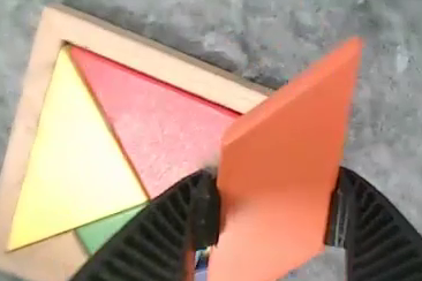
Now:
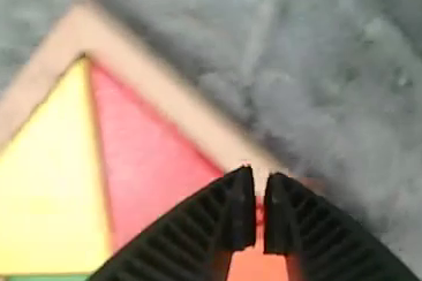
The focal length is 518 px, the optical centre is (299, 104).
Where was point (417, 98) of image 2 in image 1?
[376, 10]
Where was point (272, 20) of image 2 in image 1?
out of view
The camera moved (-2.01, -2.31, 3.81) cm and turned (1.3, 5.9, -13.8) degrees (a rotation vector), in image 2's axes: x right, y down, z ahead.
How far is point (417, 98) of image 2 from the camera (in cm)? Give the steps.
Match in image 1: (376, 10)
Lens distortion: small
Without the rotation = (376, 10) rotated by (-1.3, -5.9, 13.8) degrees = (341, 37)
Parallax in x = 341 - 417 = -76 px
Pixels from centre = 341 - 299 = 42 px
Depth = (focal length · move right - pixels from centre · move ahead) / parallax = (518 · (-2.01) - 42 · 3.81) / (-76) = (-1041.18 - 160.02) / (-76) = -1201.2 / (-76) = 15.8 cm
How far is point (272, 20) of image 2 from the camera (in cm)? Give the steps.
Match in image 1: out of view, so can't triangulate
Depth by eye ≈ 15.2 cm
